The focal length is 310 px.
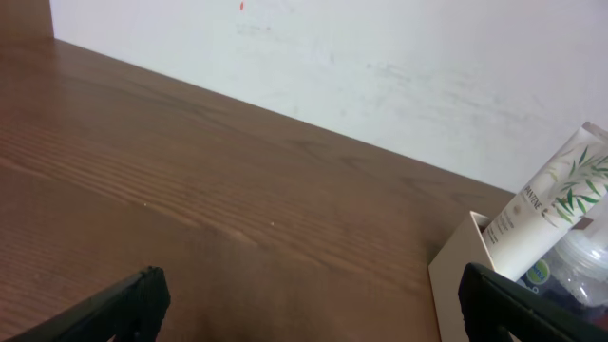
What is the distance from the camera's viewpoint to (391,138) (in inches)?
24.08

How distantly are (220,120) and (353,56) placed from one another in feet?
0.844

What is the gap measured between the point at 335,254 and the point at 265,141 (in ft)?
0.779

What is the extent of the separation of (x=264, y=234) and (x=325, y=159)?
8.47 inches

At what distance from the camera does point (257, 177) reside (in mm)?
420

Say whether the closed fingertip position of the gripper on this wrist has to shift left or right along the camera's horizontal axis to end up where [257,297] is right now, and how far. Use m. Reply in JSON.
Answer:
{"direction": "left", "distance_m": 0.042}

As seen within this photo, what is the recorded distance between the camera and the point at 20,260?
23.6 centimetres

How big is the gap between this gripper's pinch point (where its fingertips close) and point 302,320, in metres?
0.196

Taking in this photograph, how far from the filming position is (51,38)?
59.0cm

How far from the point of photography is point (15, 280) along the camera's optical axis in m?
0.224

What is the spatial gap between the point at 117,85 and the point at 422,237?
54.0 cm

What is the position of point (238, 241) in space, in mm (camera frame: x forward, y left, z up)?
(317, 70, -72)

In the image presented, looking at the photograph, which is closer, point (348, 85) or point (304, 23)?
point (304, 23)

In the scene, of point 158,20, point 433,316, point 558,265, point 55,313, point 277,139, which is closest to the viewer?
point 55,313

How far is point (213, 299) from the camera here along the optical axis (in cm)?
25.7

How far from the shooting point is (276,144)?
50.8cm

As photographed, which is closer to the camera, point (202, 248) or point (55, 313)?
point (55, 313)

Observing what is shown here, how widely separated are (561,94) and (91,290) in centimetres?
71.1

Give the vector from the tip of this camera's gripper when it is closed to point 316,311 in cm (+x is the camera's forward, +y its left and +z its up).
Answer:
(18.3, -1.0, -9.2)

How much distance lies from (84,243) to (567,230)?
39.9cm

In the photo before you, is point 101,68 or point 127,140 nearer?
point 127,140

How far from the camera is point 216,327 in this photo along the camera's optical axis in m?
0.239

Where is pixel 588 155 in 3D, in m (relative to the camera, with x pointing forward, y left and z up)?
(0.238, -0.220, 0.013)

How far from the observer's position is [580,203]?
227 mm

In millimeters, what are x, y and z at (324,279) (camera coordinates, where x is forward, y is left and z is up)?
(309, -18, -108)

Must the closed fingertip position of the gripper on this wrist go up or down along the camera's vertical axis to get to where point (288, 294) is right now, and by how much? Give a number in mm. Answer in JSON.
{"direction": "down", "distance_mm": 79}

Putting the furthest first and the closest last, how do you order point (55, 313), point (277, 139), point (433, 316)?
point (277, 139), point (433, 316), point (55, 313)
